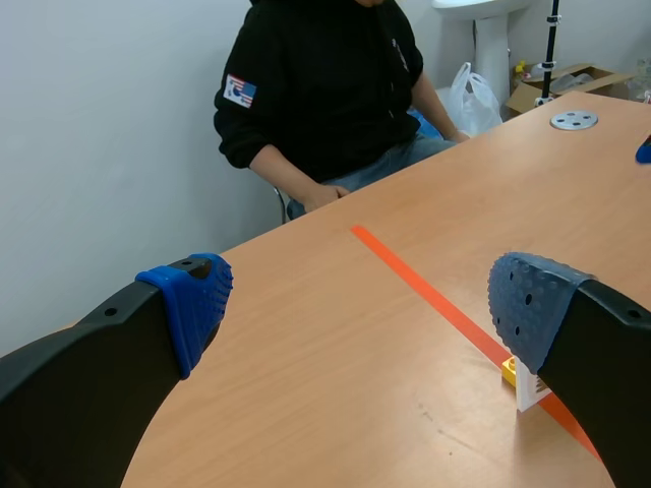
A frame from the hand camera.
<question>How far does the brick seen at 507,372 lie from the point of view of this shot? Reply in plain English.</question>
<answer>The estimated depth of the brick seen at 507,372 from the camera is 36.4 centimeters.</answer>
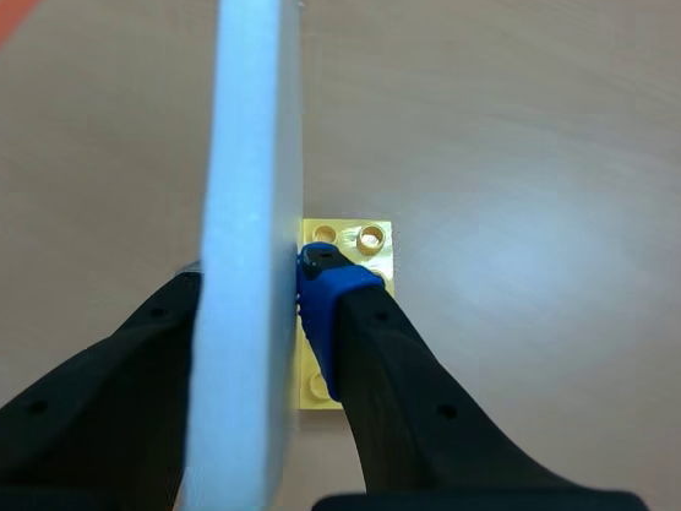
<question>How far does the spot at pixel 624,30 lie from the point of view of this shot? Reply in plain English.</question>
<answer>The estimated depth of the spot at pixel 624,30 from the camera is 22.8 centimeters.</answer>
